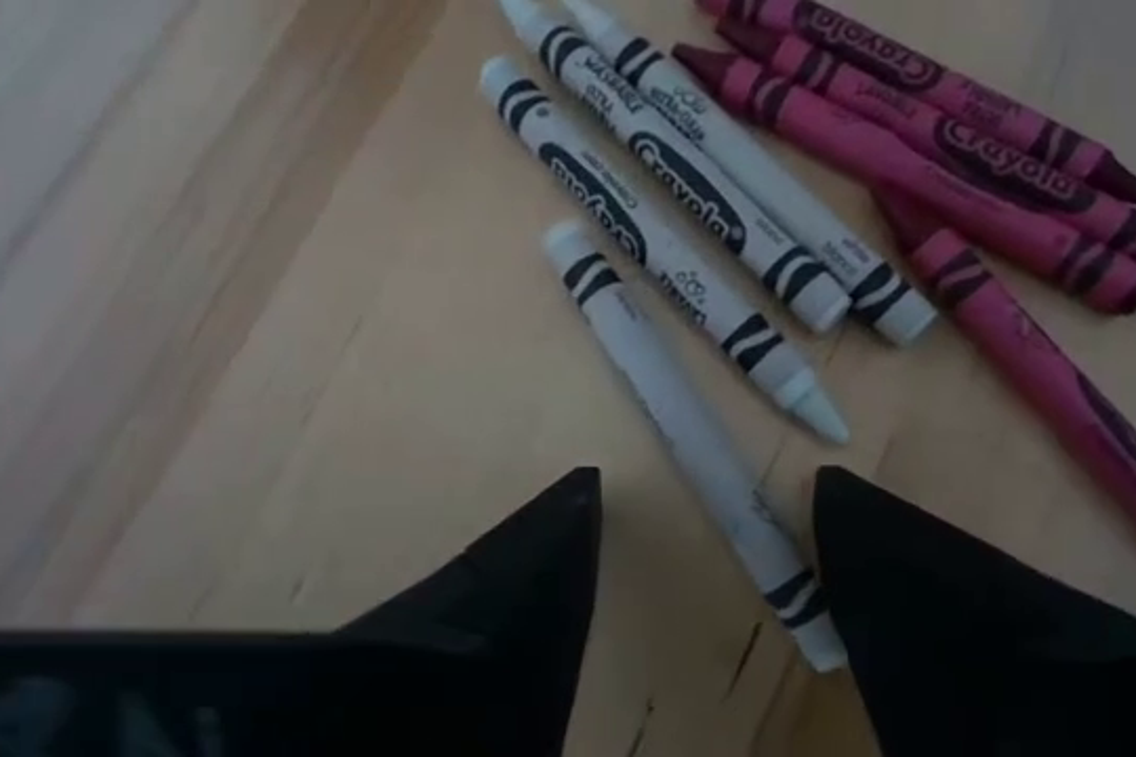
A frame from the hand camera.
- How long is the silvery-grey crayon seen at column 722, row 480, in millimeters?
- close to 87mm
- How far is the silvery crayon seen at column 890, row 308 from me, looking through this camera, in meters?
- The depth is 0.112m.
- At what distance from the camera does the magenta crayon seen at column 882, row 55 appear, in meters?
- The camera is 0.122m from the magenta crayon seen at column 882, row 55.
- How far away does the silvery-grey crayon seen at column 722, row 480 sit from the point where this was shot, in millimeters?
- Somewhere near 111mm.
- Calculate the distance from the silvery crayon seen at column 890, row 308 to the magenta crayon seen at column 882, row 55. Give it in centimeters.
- 4.8cm
